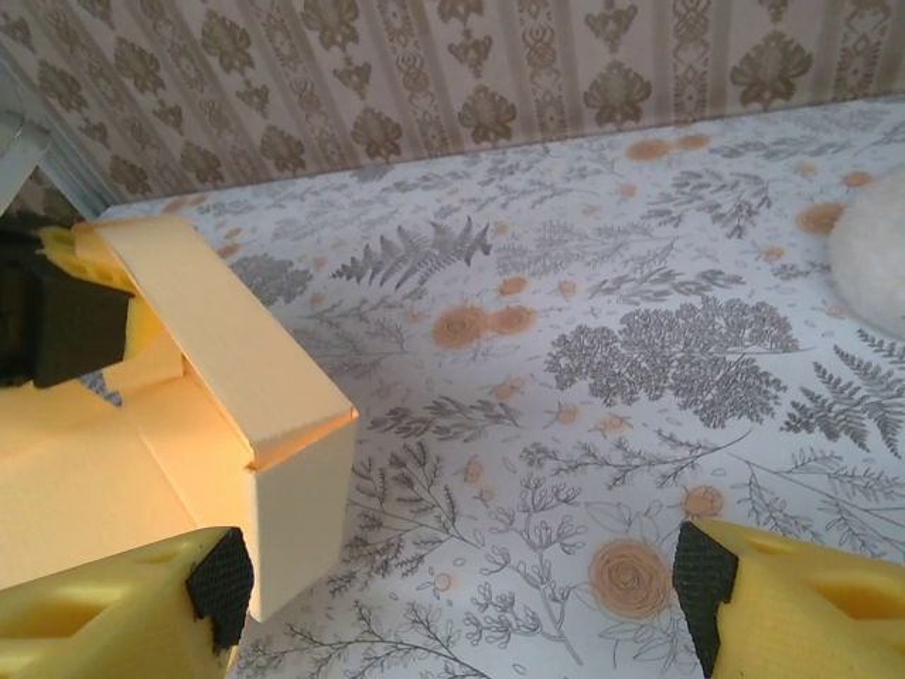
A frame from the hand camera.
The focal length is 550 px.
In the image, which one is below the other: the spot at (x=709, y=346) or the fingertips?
The fingertips appear below the spot at (x=709, y=346) in the image.
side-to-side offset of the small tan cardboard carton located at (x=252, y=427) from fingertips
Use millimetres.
Should be 64mm to the left.
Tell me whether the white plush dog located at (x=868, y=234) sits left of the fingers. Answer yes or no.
No.
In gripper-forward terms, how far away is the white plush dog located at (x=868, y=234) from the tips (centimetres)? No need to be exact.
22cm more.
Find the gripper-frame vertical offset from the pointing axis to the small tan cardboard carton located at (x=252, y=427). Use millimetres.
It's 26mm down in the gripper's frame.
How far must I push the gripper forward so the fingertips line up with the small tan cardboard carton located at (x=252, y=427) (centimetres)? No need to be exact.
7cm ahead.
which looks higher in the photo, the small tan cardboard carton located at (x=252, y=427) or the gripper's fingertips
In the photo, the small tan cardboard carton located at (x=252, y=427) appears higher than the gripper's fingertips.
